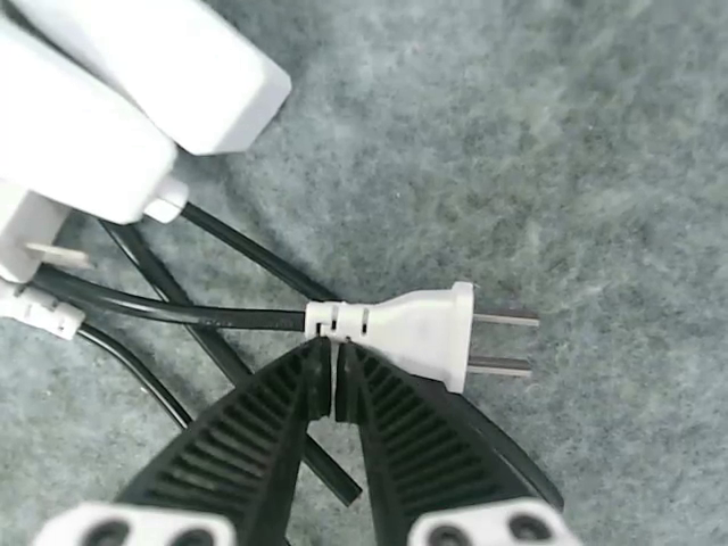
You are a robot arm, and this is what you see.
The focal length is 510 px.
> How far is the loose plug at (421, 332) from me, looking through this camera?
roughly 4.6 inches
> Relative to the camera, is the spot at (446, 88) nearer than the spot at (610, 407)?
yes
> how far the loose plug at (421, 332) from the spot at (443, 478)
roughly 1.5 inches
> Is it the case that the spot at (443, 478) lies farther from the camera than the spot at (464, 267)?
no
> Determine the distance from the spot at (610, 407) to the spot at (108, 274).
roughly 5.3 inches
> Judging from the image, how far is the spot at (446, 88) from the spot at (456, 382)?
roughly 2.6 inches
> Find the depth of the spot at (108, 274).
roughly 5.0 inches
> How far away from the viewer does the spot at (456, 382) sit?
roughly 4.6 inches
